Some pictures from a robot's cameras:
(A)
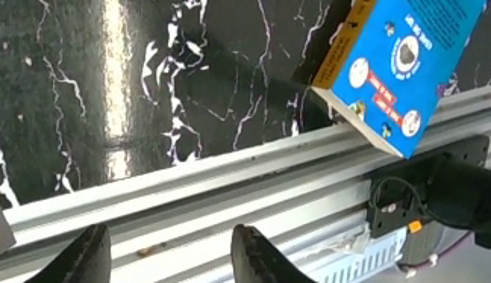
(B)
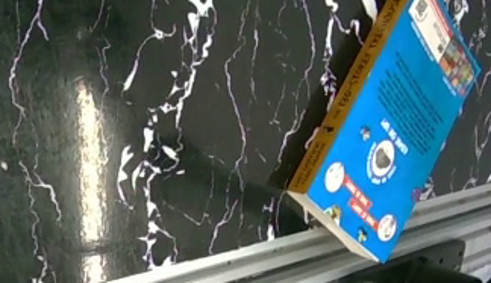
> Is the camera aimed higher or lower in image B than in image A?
higher
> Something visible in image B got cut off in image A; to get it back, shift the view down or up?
up
